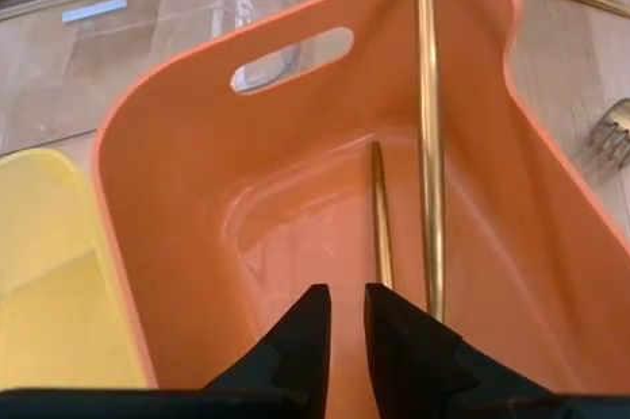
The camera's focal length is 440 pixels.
Question: In the camera's picture, would you move the gripper up or down to point at the thin gold utensil handle at (430, 138)?
Answer: up

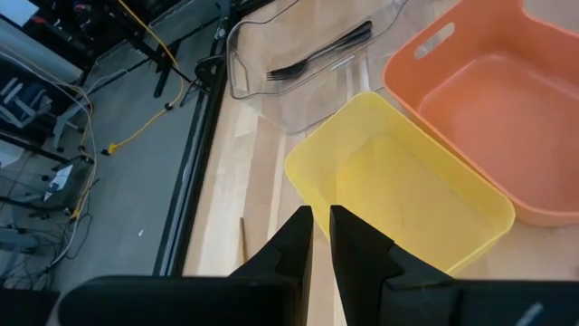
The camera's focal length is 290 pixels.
Question: In the camera's picture, would you move the gripper up or down to point at the utensil at (288, 72)?
Answer: up

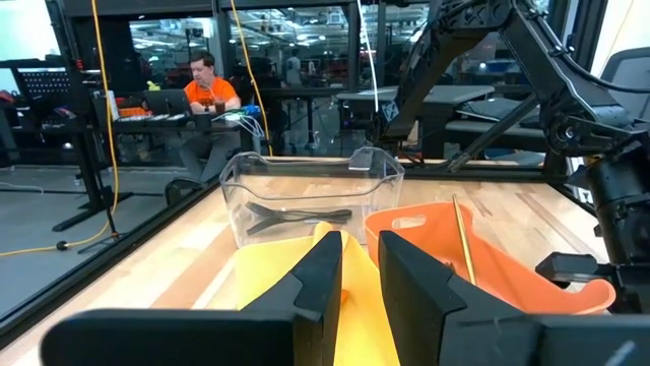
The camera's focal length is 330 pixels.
Question: In the camera's picture, would you move the gripper up or down to point at the orange plastic tray at (513, 283)?
Answer: down

